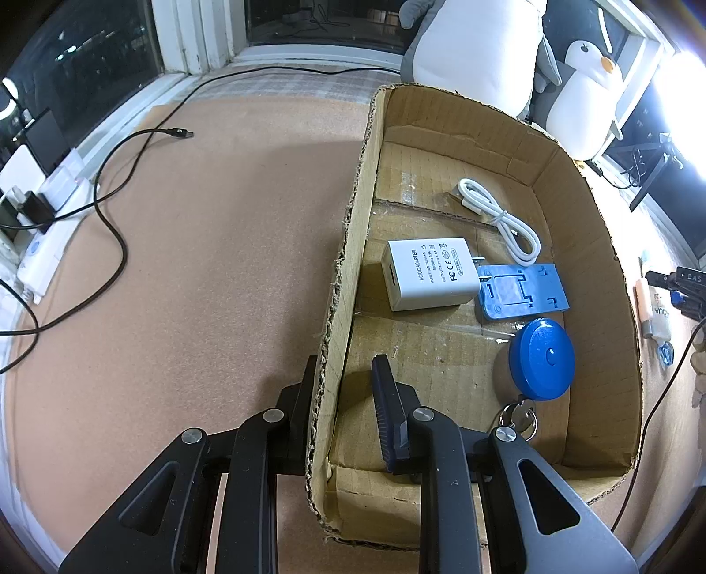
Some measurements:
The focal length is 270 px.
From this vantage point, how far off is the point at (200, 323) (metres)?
0.138

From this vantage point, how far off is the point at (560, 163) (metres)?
0.162

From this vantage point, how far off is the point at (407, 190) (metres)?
0.182

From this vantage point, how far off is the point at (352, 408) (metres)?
0.121

